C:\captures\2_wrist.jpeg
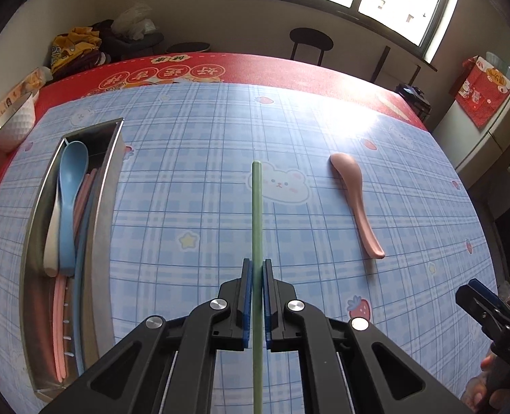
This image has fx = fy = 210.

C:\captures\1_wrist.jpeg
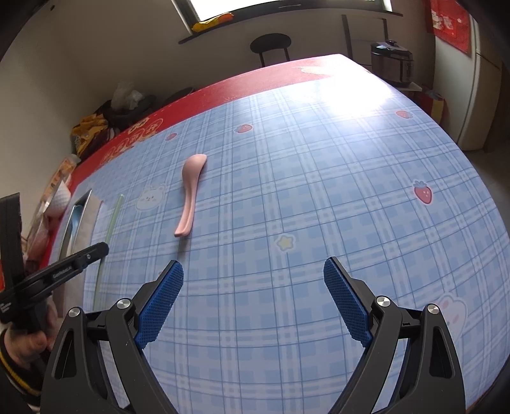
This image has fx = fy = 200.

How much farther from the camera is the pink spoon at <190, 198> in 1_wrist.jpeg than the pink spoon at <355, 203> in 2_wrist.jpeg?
0.032 m
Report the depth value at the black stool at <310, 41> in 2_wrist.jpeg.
approx. 0.843 m
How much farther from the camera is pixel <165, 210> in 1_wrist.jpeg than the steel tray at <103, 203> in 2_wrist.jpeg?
0.108 m
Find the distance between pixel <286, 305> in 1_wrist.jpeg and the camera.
approx. 0.145 m
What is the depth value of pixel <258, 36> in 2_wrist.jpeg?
approx. 0.875 m
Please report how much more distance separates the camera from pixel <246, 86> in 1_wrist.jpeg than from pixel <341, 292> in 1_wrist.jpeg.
approx. 0.327 m
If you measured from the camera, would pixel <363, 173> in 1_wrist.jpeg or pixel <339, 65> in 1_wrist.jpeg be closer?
pixel <363, 173> in 1_wrist.jpeg
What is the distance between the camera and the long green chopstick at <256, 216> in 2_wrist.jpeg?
approx. 0.141 m
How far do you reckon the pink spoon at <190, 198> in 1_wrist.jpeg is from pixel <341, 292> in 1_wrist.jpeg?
approx. 0.205 m
